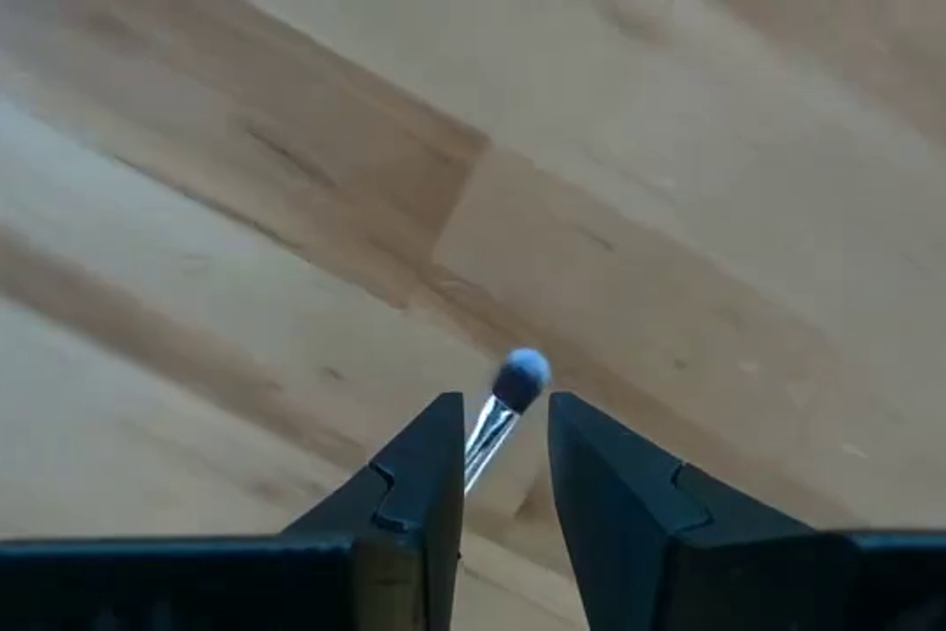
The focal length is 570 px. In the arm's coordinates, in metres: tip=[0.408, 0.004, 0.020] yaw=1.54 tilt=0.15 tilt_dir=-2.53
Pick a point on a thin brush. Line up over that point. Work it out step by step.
Thin brush: at (522, 377)
Going straight down, the gripper lands at: (512, 371)
Error right in the picture ≈ 0.002 m
Error up in the picture ≈ -0.001 m
Picture right, in the arm's axes = (cos(yaw), sin(yaw)) = (cos(1.54), sin(1.54)) = (0.031, 1.000)
Picture up, in the arm's axes = (-sin(yaw), cos(yaw)) = (-1.000, 0.031)
Move = error right × picture right + error up × picture up = 0.002 × (0.031, 1.000) + (-0.001) × (-1.000, 0.031) = (0.001, 0.002) m
New position = tip + move = (0.408, 0.004) + (0.001, 0.002) = (0.409, 0.006) m
Length of the move = √(0.001² + 0.002²) = 0.002 m
Lined up before moving (within 0.02 m)? 0.002 < 0.02, so yes
